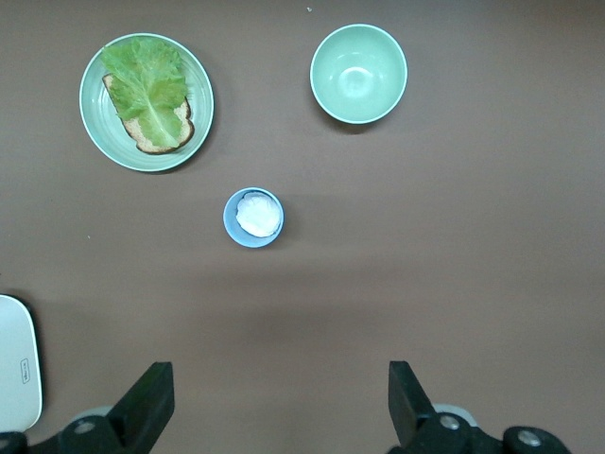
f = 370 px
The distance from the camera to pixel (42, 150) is 574mm.
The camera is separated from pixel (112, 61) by 518mm.
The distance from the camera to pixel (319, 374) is 613mm.
